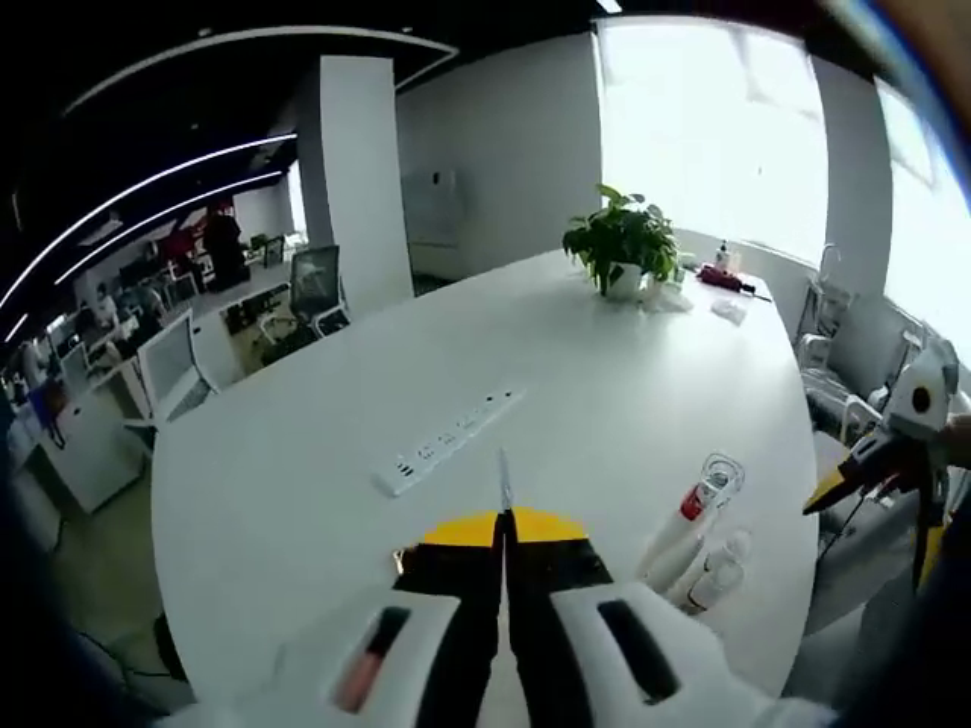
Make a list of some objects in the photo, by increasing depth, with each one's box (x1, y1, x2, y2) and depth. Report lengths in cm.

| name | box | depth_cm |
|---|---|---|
| clear plastic bottle | [681, 561, 745, 614] | 15.5 |
| white power strip | [373, 388, 525, 497] | 43.3 |
| green potted plant | [563, 185, 677, 300] | 83.8 |
| clear plastic bag | [710, 299, 748, 326] | 84.7 |
| clear plastic bag | [642, 282, 693, 312] | 90.2 |
| dark red object | [696, 264, 756, 294] | 112.3 |
| black mesh office chair | [259, 246, 350, 364] | 177.1 |
| black mesh office chair | [262, 237, 285, 268] | 277.6 |

